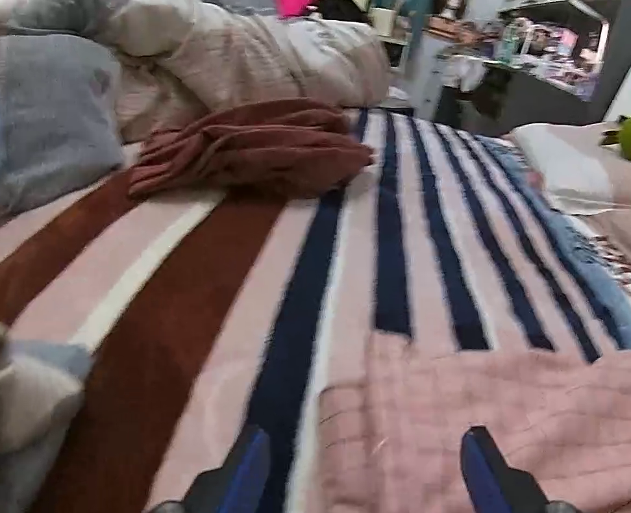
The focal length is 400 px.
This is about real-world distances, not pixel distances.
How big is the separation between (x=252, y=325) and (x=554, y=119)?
1422mm

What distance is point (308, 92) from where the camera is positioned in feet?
2.76

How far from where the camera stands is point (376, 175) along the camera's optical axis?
612 mm

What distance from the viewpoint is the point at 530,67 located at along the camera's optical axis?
126.0 centimetres

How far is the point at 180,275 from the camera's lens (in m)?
0.30

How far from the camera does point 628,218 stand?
1.885ft

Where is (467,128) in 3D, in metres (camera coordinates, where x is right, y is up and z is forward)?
(0.823, 0.756, 2.064)

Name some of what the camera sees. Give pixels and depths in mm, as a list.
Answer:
- striped bed [252,308]: 283 mm

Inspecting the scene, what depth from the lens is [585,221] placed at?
2.131 ft

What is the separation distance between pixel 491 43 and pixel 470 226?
94.49 inches

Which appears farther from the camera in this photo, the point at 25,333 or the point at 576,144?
the point at 576,144

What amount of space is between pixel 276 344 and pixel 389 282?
0.14 metres

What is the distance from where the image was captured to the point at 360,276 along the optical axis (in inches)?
13.66

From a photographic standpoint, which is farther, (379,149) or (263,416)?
(379,149)

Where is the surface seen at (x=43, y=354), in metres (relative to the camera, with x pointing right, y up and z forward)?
(-0.158, -0.047, 0.185)

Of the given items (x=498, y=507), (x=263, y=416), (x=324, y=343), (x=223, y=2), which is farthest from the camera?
(x=223, y=2)

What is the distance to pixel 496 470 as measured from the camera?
81 mm

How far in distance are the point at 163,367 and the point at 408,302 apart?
7.86 inches
